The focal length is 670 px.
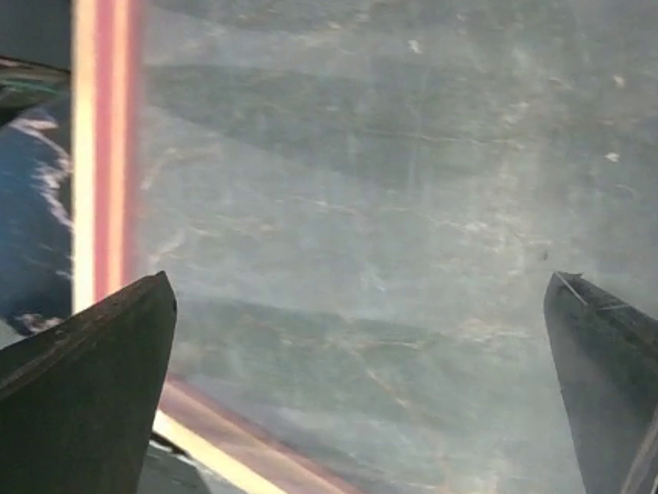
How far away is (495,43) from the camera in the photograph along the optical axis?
0.219m

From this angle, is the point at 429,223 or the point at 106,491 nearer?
the point at 106,491

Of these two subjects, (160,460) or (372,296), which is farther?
(160,460)

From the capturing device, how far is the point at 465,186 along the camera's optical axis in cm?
24.0

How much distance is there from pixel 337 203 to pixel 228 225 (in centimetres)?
6.6

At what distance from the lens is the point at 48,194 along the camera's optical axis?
0.392m

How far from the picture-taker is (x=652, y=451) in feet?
0.312

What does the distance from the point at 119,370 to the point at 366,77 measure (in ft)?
0.546

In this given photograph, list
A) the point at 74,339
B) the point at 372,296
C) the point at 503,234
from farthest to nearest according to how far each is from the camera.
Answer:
the point at 372,296 → the point at 503,234 → the point at 74,339

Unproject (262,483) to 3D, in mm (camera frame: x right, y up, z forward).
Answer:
(-31, -112, 322)

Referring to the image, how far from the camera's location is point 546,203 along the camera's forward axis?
224 mm

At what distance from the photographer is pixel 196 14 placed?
294mm

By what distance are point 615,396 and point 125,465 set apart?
3.40 inches

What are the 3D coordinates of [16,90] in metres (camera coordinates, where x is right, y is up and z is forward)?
(-0.142, 0.072, 0.306)

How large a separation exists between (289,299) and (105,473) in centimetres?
19.4

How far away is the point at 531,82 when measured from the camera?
0.707 feet

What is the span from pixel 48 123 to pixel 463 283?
254 mm

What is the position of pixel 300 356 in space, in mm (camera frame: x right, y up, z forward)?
(-13, -50, 311)

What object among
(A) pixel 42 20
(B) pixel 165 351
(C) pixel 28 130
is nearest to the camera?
(B) pixel 165 351

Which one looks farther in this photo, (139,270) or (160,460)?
(160,460)

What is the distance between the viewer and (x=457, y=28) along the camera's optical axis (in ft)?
0.739

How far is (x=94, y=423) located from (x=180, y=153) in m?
0.228

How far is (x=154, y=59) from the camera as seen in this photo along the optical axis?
0.316 metres
